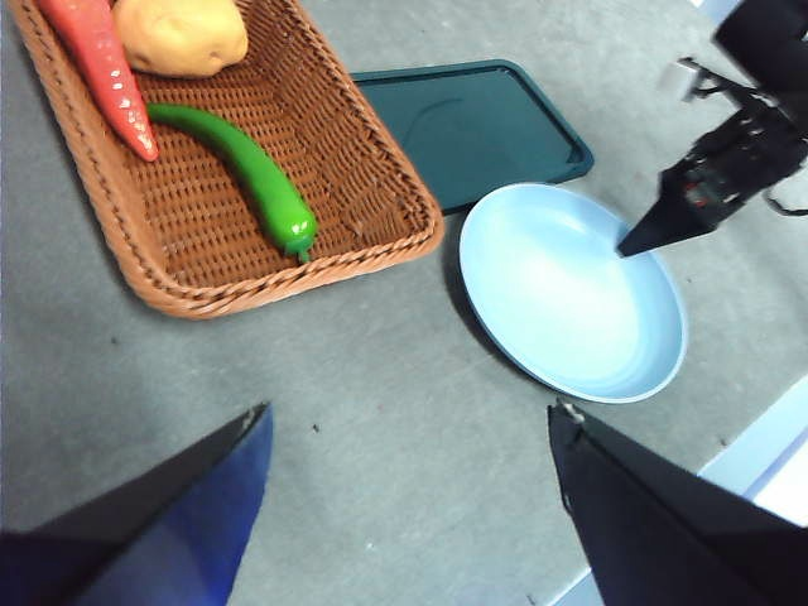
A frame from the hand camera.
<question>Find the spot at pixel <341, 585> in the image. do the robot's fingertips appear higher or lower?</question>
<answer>The robot's fingertips are higher in the image.</answer>
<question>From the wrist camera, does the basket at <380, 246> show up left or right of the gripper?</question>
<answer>Left, I think.</answer>
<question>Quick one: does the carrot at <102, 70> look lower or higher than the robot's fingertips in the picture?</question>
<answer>In the picture, the carrot at <102, 70> appears higher than the robot's fingertips.</answer>
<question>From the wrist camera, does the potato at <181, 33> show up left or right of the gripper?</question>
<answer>Left, I think.</answer>
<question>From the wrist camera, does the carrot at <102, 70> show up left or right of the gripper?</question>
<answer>Left, I think.</answer>
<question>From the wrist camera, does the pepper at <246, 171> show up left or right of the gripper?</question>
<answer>Left, I think.</answer>
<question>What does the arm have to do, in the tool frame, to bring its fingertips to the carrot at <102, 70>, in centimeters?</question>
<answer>It's 19.1 cm left, 8.3 cm up and 26.7 cm forward in the gripper's frame.</answer>
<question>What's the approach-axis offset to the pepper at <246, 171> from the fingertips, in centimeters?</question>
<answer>I'd say 26.2 cm.</answer>
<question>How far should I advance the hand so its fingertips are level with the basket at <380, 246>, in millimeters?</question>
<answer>219 mm or so.</answer>
